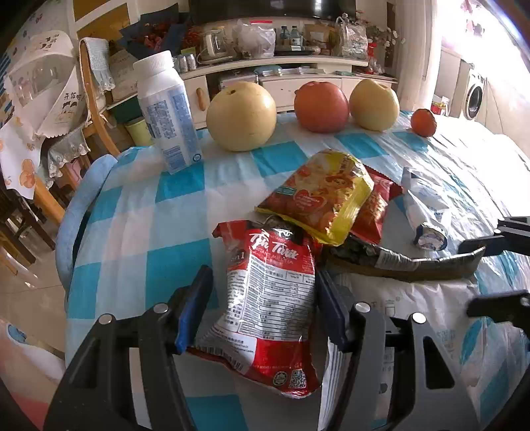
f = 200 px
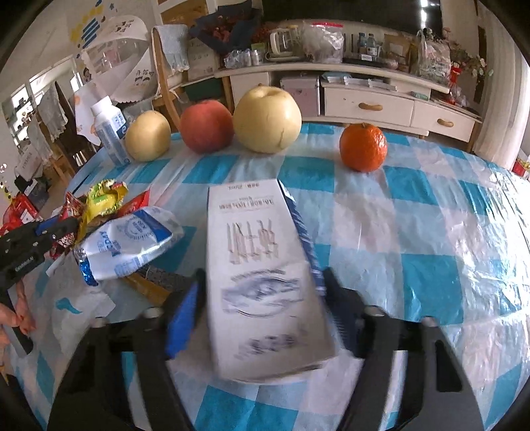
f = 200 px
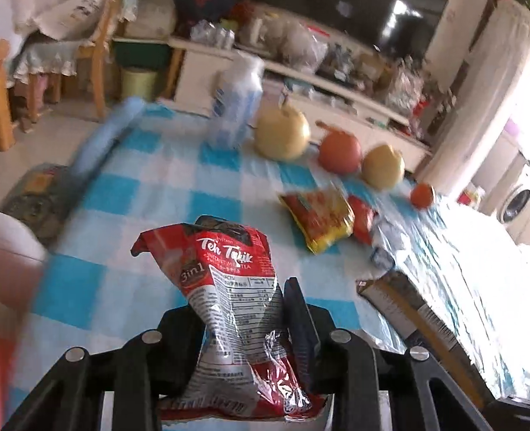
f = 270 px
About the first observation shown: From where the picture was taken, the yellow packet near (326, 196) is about 119 millimetres away.
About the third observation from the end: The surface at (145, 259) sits 143 millimetres from the camera.
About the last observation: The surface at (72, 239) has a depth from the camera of 179 millimetres.
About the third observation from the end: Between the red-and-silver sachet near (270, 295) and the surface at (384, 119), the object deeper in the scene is the surface at (384, 119).
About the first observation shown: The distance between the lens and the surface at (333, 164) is 131 millimetres.
